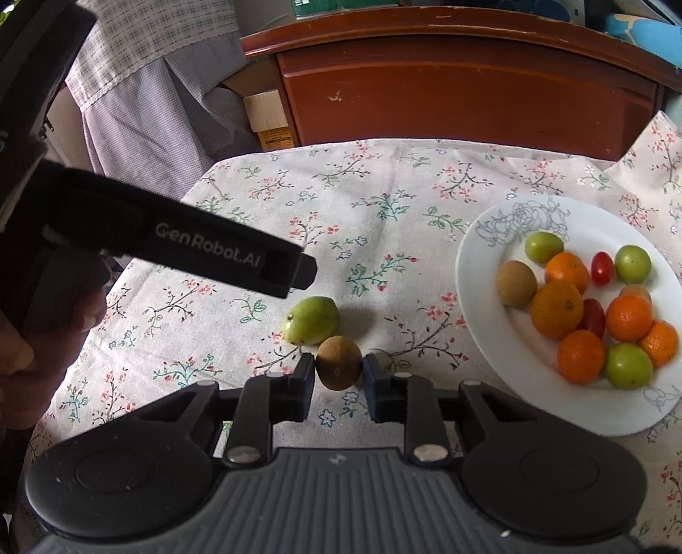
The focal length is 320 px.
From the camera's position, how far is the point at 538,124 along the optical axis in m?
0.255

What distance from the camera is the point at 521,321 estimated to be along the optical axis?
0.565 feet

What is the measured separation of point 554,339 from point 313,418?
0.151 meters

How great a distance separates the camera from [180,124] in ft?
1.460

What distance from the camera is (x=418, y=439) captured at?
0.063m

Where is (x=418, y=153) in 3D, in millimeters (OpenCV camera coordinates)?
(88, -143, 313)

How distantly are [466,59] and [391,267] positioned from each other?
224 mm

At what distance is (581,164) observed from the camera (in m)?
0.250

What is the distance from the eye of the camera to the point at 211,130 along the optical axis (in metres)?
0.491

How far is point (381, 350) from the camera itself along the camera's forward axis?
18.7 centimetres

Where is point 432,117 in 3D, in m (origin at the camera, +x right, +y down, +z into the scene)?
(0.104, -0.184, 0.300)

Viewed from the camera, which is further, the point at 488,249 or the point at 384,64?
the point at 384,64

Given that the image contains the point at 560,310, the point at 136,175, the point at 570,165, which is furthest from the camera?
the point at 136,175

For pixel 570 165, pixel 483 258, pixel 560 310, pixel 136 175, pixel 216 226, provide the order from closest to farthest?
pixel 216 226
pixel 560 310
pixel 483 258
pixel 570 165
pixel 136 175

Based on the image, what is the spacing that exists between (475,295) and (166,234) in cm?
17.1

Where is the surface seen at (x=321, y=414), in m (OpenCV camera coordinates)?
(-0.009, 0.072, 0.169)

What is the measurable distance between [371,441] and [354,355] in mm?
55

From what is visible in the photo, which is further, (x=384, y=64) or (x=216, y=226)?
(x=384, y=64)

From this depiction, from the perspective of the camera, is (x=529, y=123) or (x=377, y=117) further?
(x=377, y=117)

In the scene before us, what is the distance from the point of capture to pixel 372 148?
0.336 metres

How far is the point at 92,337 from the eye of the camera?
0.788ft

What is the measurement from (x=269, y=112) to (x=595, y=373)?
0.556 m

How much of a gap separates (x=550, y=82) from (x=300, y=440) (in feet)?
1.225
